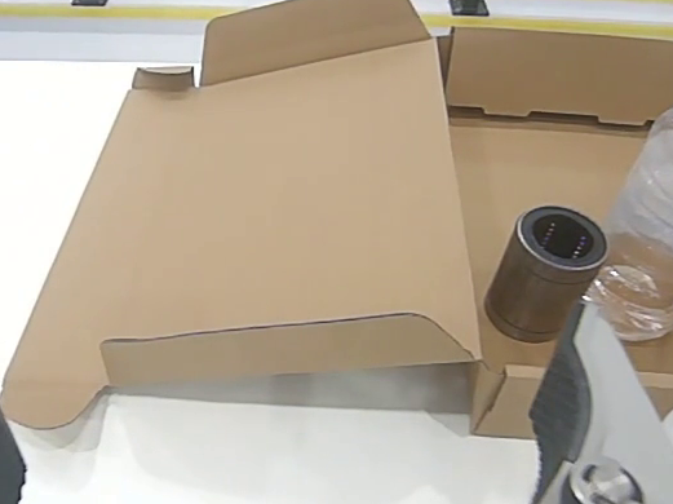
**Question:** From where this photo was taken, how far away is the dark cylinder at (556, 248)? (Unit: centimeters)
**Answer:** 35.7cm.

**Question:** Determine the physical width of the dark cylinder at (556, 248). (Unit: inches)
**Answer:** 1.8in.

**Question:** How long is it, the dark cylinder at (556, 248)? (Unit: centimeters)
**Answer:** 8.3cm.

